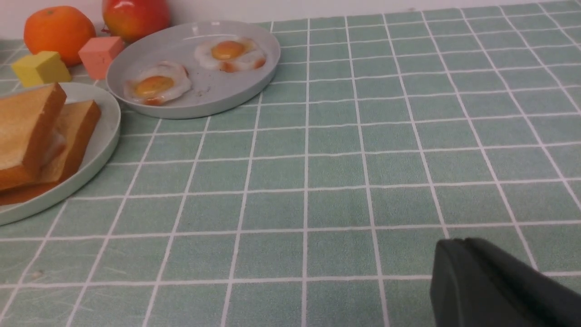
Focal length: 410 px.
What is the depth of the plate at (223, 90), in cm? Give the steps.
Physical size ≈ 18.1 cm
Edges: (106, 82), (280, 58)
Size in pixels = sqrt((280 - 106)^2 + (82 - 58)^2) = 176 px
Distance = focal length * physical size / size in pixels = 410 * 18.1 / 176 = 42.2 cm
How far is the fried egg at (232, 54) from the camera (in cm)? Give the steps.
Physical size ≈ 8.4 cm
Edges: (194, 54), (265, 54)
Size in pixels = 265 - 194 = 71 px
Distance = focal length * physical size / size in pixels = 410 * 8.4 / 71 = 48.5 cm
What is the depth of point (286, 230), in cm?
28.9
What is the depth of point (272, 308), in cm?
24.8
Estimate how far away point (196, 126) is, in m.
0.39
